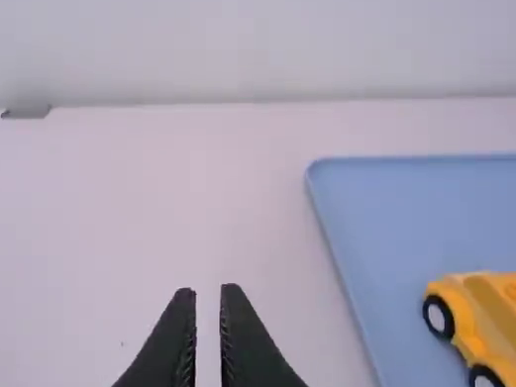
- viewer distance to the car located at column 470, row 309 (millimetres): 241
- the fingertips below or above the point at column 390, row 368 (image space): above
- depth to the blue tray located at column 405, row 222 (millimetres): 356
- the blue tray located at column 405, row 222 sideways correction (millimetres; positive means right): 181
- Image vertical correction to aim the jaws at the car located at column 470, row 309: down
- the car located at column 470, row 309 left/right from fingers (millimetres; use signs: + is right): 164
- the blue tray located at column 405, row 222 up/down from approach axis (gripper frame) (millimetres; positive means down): 130
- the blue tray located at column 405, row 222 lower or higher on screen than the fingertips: higher
